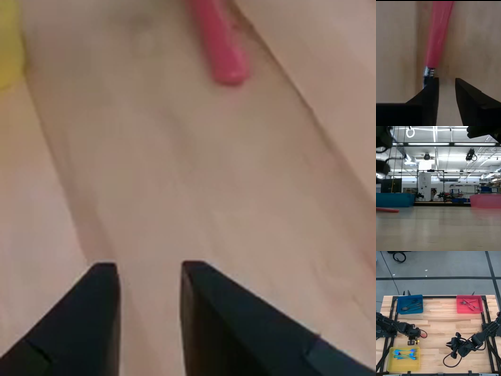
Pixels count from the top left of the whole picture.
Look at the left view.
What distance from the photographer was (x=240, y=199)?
31.1 cm

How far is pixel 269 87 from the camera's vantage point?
1.149ft

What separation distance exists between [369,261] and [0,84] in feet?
0.731

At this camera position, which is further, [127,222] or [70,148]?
[70,148]

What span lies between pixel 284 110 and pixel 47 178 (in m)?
0.132

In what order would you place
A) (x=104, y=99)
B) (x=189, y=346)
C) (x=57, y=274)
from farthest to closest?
(x=104, y=99) > (x=57, y=274) > (x=189, y=346)

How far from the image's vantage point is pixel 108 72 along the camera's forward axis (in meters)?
0.361

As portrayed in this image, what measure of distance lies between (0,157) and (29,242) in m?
0.058

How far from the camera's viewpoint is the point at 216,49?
36.2 cm

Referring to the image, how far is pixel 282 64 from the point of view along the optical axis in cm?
35.9

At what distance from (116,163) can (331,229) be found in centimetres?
11.3

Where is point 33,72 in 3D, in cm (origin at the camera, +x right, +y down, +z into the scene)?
(-9.5, -7.0, 36.3)

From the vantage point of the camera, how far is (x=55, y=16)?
1.279 ft

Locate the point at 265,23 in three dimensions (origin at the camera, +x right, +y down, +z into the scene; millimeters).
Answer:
(45, -99, 378)

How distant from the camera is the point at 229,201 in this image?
0.311 meters

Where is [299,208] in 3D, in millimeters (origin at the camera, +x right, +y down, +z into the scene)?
(52, 10, 308)

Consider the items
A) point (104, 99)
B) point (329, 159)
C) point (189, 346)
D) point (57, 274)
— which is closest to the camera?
point (189, 346)

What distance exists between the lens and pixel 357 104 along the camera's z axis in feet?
1.123

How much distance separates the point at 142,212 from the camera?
309 mm

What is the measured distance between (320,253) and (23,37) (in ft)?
0.740

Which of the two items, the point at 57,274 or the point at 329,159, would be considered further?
the point at 329,159

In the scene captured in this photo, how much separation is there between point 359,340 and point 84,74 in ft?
0.681

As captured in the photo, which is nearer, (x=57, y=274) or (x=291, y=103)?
(x=57, y=274)
